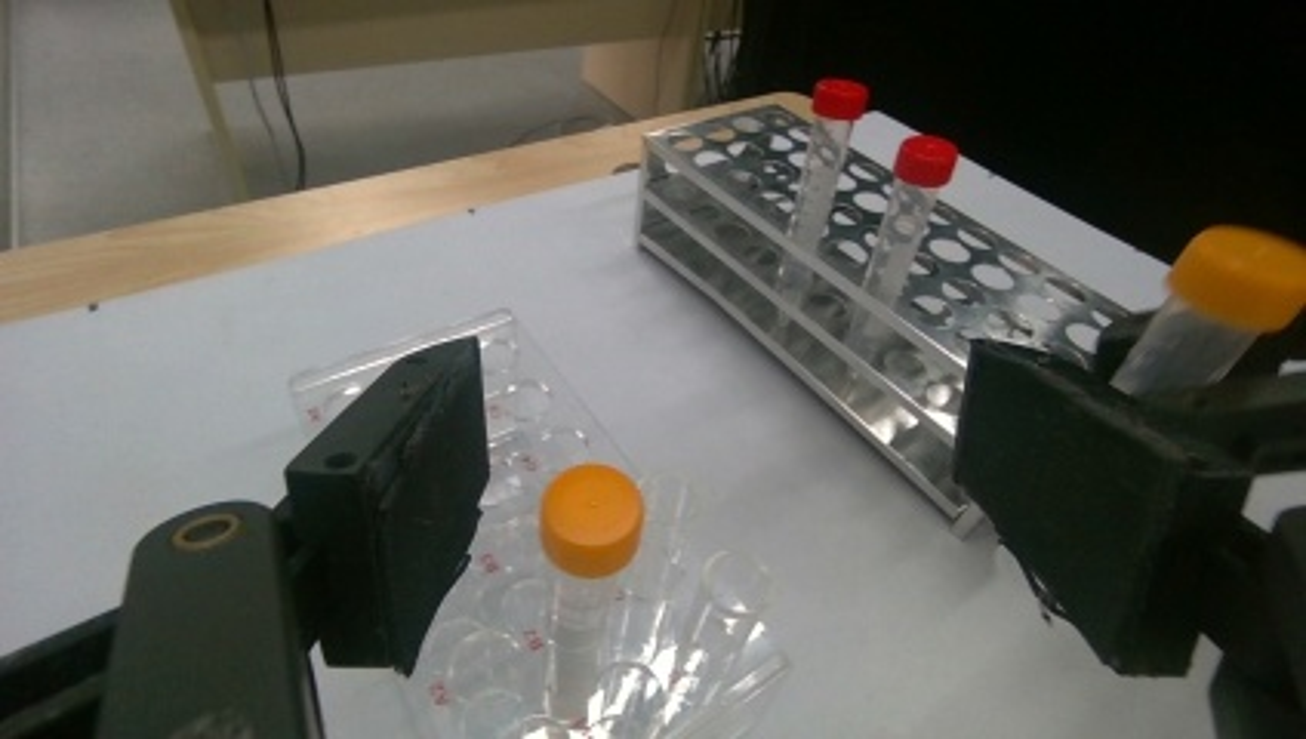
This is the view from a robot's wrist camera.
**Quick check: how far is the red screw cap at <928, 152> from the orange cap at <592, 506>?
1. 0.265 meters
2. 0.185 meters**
2. 0.185 meters

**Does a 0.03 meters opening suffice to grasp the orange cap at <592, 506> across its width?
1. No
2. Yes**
2. Yes

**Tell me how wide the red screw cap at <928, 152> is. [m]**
0.019 meters

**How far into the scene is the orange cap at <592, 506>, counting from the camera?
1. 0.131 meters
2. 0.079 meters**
1. 0.131 meters

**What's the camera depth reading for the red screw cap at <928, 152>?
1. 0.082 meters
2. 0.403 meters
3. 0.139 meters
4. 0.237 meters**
4. 0.237 meters

